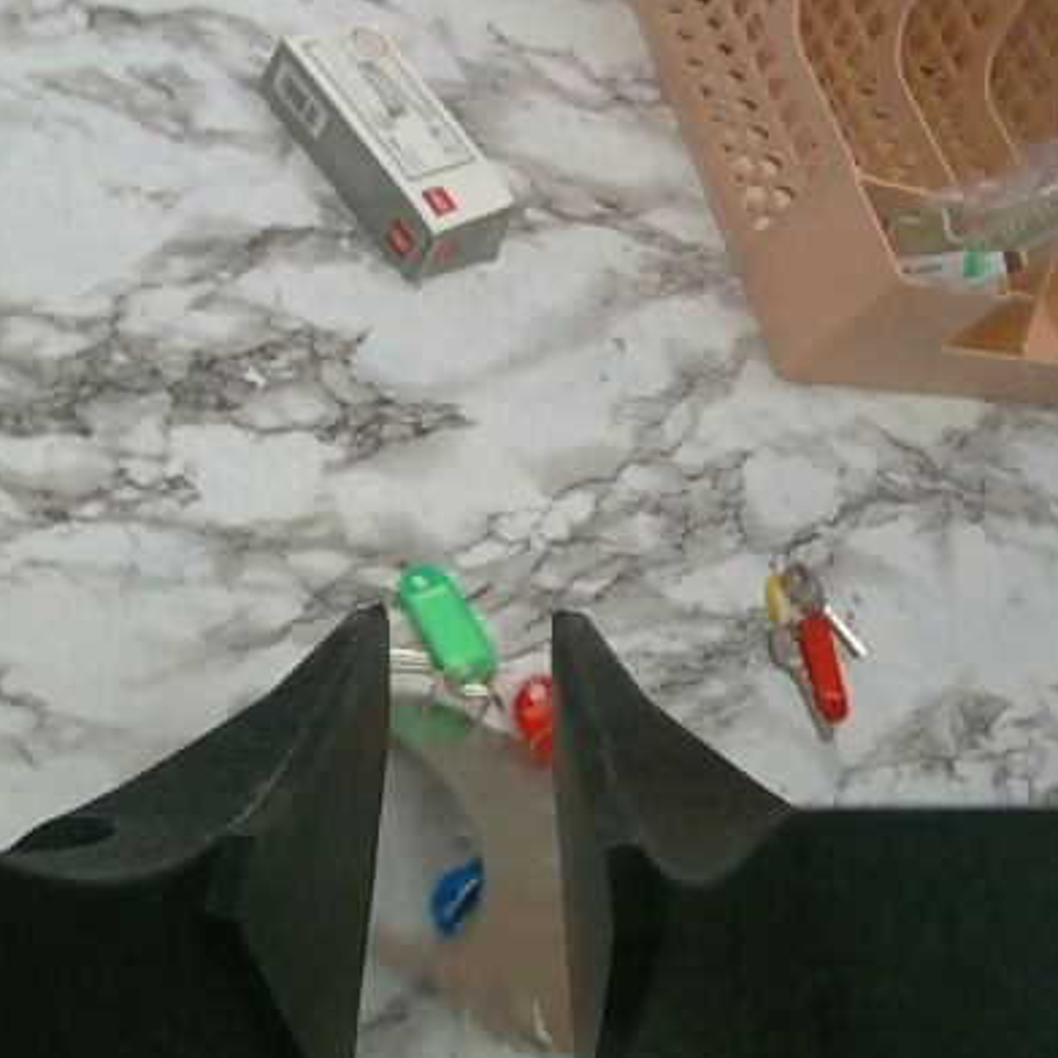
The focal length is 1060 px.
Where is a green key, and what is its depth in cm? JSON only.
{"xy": [445, 623], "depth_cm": 38.4}
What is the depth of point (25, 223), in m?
0.384
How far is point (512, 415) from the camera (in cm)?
45.4
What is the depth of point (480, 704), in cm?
38.3
